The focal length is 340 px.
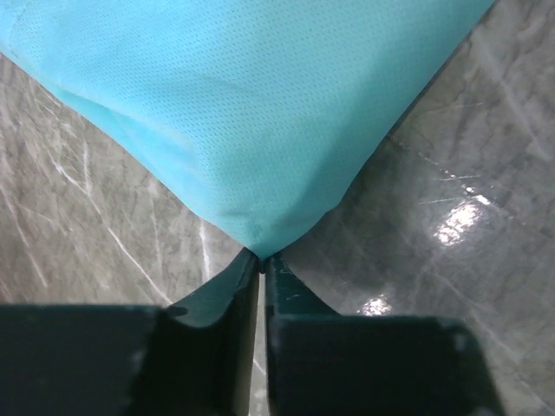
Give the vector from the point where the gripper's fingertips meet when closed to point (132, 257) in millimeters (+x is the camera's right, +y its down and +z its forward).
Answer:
(-74, 9, 38)

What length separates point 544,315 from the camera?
4.87 inches

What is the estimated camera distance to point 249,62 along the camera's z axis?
0.376 feet

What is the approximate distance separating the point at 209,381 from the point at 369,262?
0.302ft

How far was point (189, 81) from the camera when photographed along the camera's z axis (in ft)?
0.402

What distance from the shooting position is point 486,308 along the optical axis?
130 mm

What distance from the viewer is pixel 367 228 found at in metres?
0.138

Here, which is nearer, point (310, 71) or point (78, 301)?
point (310, 71)

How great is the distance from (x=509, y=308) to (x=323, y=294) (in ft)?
0.235

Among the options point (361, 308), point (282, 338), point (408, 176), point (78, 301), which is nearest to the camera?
point (282, 338)

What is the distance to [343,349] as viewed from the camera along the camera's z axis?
3.2cm

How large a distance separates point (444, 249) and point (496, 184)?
0.097 ft

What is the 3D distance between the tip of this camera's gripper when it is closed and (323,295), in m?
0.034

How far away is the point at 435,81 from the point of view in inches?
4.57

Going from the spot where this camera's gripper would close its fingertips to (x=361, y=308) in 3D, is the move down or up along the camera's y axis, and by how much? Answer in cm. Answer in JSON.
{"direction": "down", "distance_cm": 2.5}

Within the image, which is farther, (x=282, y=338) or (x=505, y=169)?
(x=505, y=169)

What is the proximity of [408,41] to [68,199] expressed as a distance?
0.619 feet

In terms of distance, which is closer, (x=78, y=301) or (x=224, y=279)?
(x=224, y=279)

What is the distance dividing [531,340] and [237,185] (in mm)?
126

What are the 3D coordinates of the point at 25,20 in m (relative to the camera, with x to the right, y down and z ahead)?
(-0.107, -0.081, 0.143)

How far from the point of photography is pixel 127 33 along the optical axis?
130 mm

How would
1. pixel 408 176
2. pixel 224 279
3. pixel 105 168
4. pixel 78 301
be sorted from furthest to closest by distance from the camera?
pixel 78 301 → pixel 105 168 → pixel 408 176 → pixel 224 279

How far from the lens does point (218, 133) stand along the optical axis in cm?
12.1

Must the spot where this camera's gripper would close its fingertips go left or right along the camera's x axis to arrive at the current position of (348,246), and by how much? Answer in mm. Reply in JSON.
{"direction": "right", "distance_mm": 36}

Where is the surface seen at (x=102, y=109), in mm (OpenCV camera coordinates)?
(-77, -45, 150)

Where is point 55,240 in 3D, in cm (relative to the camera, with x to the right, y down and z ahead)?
(-13.5, 1.9, 20.6)

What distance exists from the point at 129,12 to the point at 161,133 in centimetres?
4.8
